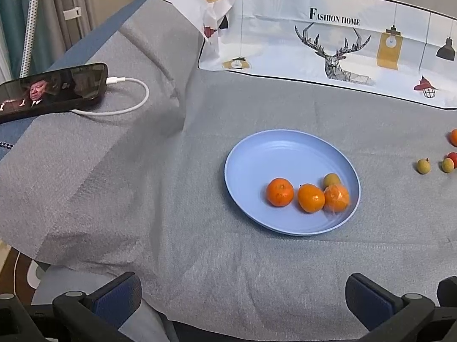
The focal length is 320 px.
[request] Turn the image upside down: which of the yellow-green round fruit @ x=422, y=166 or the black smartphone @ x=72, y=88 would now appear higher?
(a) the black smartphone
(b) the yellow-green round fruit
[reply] (b)
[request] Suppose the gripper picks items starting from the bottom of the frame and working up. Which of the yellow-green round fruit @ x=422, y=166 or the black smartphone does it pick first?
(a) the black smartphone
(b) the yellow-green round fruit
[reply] (b)
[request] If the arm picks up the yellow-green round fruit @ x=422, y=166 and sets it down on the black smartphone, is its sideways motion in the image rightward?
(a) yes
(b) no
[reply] (b)
